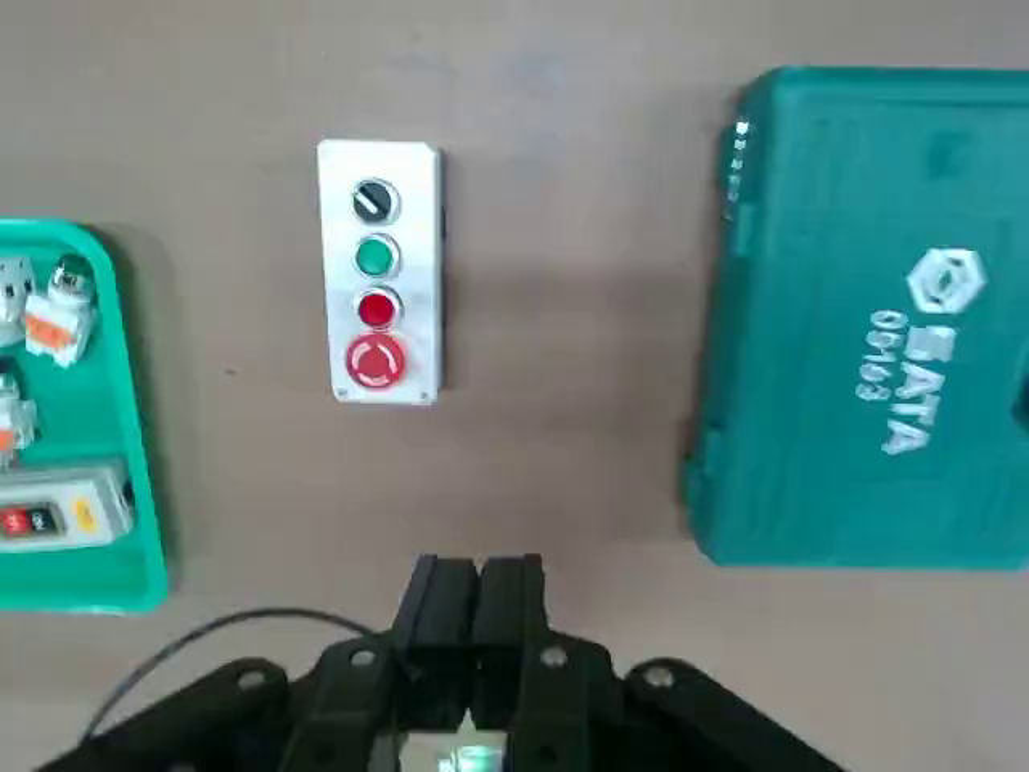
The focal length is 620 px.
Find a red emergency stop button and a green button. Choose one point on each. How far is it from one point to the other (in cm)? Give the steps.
Red emergency stop button: pixel (377, 362), depth ≈ 40.4 cm
Green button: pixel (377, 253), depth ≈ 39.0 cm
Difference across the image ≈ 6.8 cm
Depth difference = 40.4 − 39.0 = 1.4 cm
Straight-line distance = √(difference across the image² + depth difference²) = √(6.8² + 1.4²) = 6.9 cm
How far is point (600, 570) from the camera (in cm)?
55.6
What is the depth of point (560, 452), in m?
0.518
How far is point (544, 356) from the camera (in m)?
0.489
